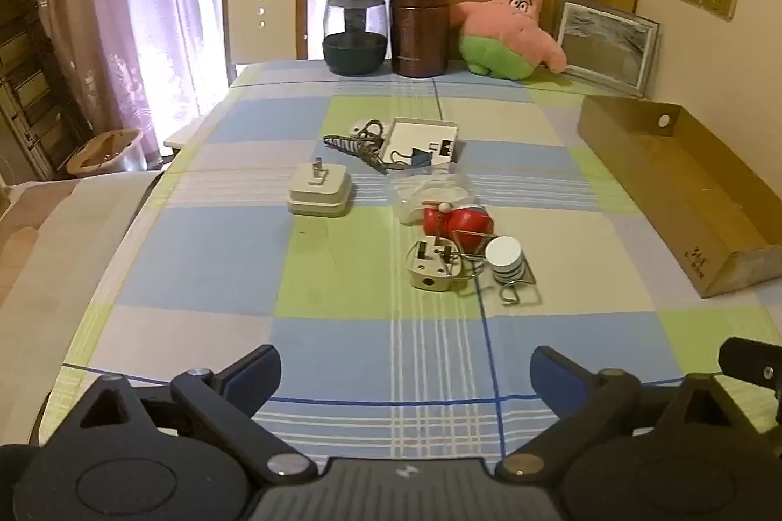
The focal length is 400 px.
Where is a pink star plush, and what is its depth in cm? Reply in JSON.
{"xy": [512, 26], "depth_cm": 61.2}
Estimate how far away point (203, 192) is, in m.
0.437
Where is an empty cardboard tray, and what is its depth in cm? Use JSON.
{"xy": [740, 233], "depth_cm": 40.3}
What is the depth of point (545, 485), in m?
0.056
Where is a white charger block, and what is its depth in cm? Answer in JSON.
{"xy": [321, 188], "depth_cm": 40.1}
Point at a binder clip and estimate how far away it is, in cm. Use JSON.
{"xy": [422, 158], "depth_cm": 43.6}
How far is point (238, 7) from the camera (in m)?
1.174
